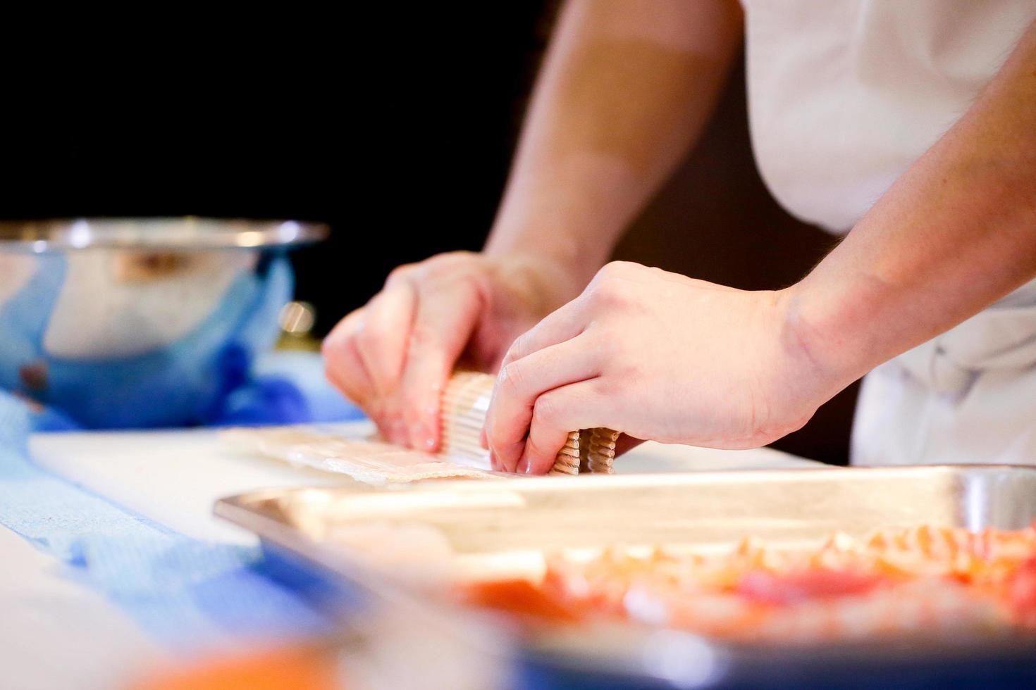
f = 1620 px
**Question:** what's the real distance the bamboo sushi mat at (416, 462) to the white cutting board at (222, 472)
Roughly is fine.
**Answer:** A straight line from the bamboo sushi mat at (416, 462) to the white cutting board at (222, 472) would be 0.10 m long.

